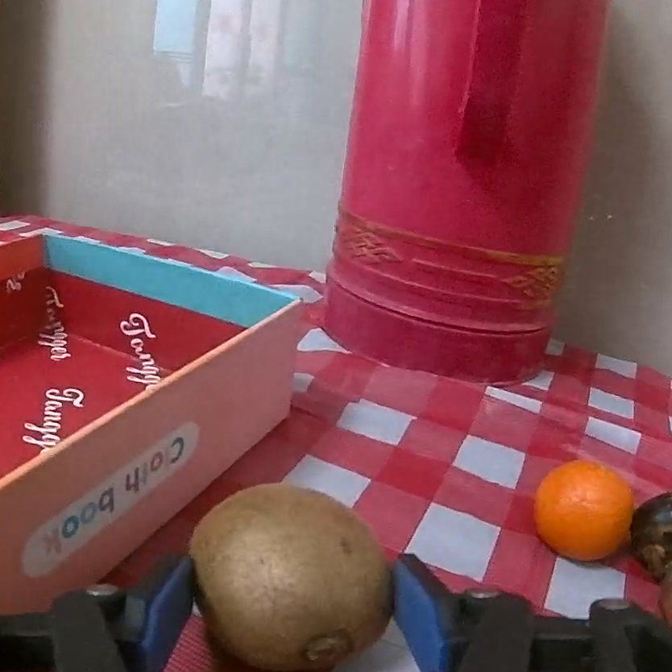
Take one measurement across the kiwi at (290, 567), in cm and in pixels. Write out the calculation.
True size ≈ 5.1 cm
Edges: (277, 484), (307, 670)
Size in pixels = √((307 − 277)² + (670 − 484)²) = 188 px
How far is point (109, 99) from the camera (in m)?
0.54
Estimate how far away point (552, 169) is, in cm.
28.1
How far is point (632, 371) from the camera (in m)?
0.38
